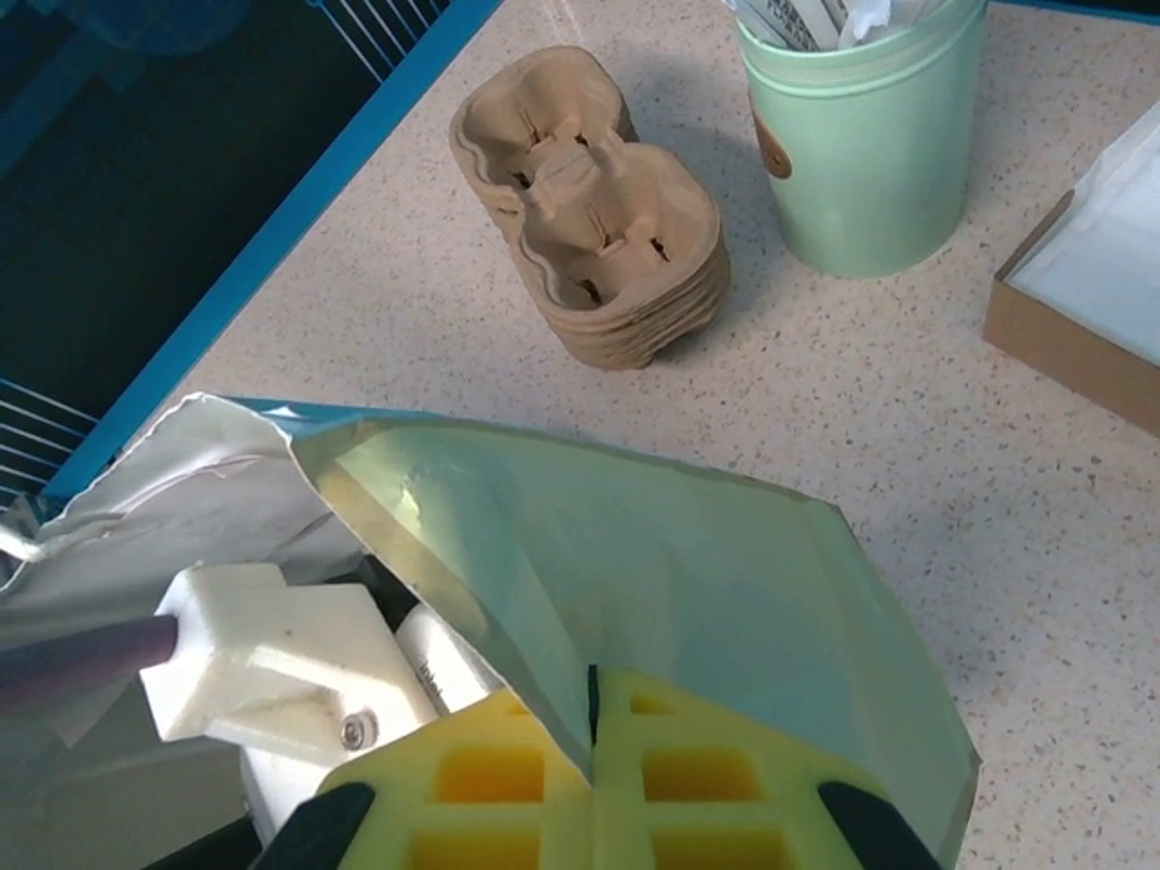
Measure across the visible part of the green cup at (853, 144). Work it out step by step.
Actual size ≈ 9.8 cm
Endpoints: (762, 155), (969, 132)
Apparent size = √((969 - 762)² + (155 - 132)²) = 208 px
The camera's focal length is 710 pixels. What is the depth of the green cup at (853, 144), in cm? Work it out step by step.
Distance = focal length × actual size / apparent size = 710 × 9.8 / 208 = 33.5 cm
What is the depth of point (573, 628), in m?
0.094
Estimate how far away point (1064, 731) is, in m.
0.296
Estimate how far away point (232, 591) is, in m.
0.101
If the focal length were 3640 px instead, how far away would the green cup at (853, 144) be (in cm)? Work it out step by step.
Distance = focal length × actual size / apparent size = 3640 × 9.8 / 208 = 171.5 cm
